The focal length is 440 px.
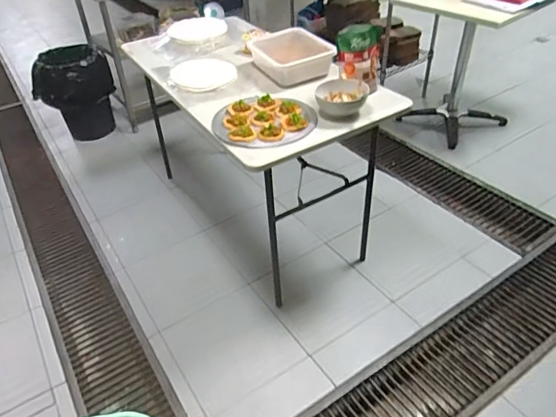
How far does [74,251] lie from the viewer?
2.217 meters

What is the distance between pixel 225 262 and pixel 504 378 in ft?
3.842

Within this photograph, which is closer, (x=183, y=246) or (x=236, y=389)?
(x=236, y=389)

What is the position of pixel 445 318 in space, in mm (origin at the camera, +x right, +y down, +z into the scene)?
(657, 431, 1765)

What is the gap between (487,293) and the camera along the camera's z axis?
191.2 centimetres

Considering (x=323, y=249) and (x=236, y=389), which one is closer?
(x=236, y=389)

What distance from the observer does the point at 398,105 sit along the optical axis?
1.468 metres

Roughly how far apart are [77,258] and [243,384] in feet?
3.772

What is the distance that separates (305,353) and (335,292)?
12.79 inches

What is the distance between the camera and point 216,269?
1.980 metres

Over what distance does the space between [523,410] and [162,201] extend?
74.44 inches

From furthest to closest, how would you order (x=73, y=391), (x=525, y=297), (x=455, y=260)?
(x=455, y=260), (x=525, y=297), (x=73, y=391)

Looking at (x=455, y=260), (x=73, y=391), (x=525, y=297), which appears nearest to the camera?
(x=73, y=391)

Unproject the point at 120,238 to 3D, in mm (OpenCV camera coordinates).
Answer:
(-816, 156, 2213)

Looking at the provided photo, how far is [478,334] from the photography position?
1739 millimetres

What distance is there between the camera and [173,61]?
201.0 centimetres

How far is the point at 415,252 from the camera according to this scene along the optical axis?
2.210m

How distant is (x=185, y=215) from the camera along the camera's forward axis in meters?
2.330

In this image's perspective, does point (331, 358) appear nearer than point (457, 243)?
Yes

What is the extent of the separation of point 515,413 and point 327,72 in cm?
133.4

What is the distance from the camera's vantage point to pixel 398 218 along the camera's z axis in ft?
7.439

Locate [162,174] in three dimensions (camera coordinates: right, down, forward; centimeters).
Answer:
(-71.5, -21.1, 266.8)

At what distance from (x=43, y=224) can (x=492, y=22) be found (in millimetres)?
2686
